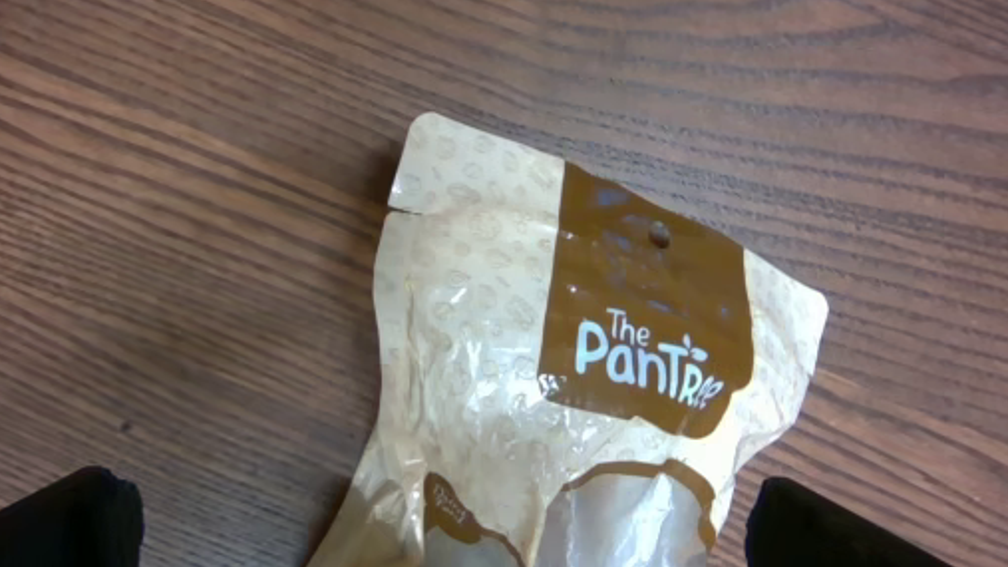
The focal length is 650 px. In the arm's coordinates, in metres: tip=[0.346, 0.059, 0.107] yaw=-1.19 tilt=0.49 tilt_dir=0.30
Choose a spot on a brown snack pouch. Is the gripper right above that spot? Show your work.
Brown snack pouch: at (601, 343)
Spot straight below the gripper: (421, 423)
Error right in the image ≈ 0.044 m
Error up in the image ≈ 0.020 m
Image right, in the arm's axes = (cos(yaw), sin(yaw)) = (cos(-1.19), sin(-1.19)) = (0.372, -0.928)
Image up, in the arm's axes = (-sin(yaw), cos(yaw)) = (0.928, 0.372)
Move = error right × image right + error up × image up = 0.044 × (0.372, -0.928) + 0.020 × (0.928, 0.372) = (0.035, -0.033) m
Goal = tip + move = (0.346, 0.059) + (0.035, -0.033) = (0.381, 0.026) m
Distance to move = √(0.035² + (-0.033)²) = 0.048 m
Lined up (within 0.02 m)? 0.048 ≥ 0.02, so no
